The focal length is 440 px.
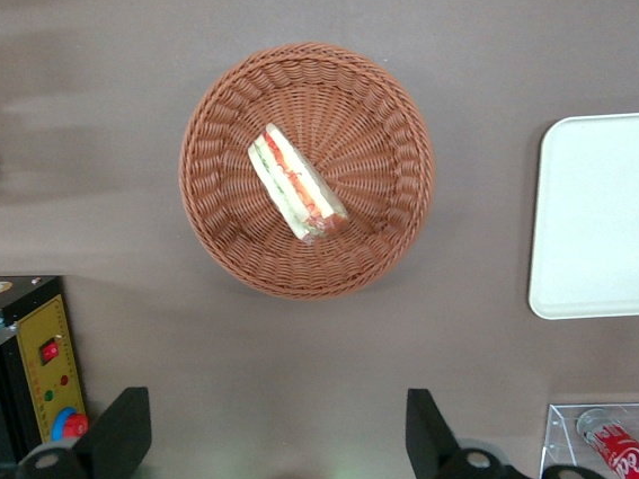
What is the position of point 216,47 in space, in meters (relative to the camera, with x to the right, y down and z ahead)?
(-0.122, -0.226, 0.522)

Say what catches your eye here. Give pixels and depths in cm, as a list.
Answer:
- cream tray (610, 215): 56.6 cm
- sandwich (296, 183): 46.2 cm
- round reddish-brown basket (204, 204): 52.9 cm

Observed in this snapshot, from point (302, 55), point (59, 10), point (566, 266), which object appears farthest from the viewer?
point (566, 266)

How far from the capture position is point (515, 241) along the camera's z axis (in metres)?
0.578

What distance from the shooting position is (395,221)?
54.0 cm

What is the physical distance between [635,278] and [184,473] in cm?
72.5

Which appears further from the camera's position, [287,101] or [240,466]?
[240,466]

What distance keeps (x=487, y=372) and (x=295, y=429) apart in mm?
299

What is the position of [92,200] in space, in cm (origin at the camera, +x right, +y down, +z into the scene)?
(-29.8, -5.2, 57.0)

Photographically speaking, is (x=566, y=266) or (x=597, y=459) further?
(x=597, y=459)

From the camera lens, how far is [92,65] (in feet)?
1.732

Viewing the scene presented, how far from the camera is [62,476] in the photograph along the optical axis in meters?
0.096

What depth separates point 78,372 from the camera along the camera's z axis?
63.7cm

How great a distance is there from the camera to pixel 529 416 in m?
0.648

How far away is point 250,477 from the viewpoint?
26.91 inches

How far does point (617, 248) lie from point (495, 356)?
8.45 inches

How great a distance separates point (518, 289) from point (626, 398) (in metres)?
0.248

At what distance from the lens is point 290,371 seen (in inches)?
24.92
